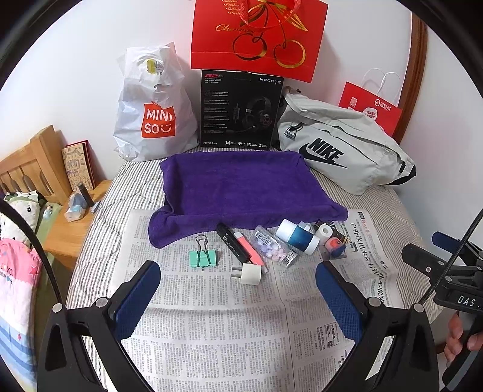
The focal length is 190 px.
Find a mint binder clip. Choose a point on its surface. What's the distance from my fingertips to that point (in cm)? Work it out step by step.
Where the fingertips would meet: at (238, 257), depth ≈ 13.1 cm
Mint binder clip: at (203, 256), depth ≈ 28.3 cm
Ahead = object depth − fingertip depth = 28.3 − 13.1 = 15.2 cm
Right of the fingertips ≈ -5.6 cm
Down from the fingertips ≈ 4.0 cm
Distance = √(ahead² + right² + down²) = √(15.2² + (-5.6)² + 4.0²) = 16.7 cm
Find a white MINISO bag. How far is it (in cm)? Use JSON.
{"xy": [151, 105], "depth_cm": 34.7}
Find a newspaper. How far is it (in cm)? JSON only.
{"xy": [211, 317], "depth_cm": 22.0}
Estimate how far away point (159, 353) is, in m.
0.177
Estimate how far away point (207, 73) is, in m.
0.362
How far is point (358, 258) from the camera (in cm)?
31.3
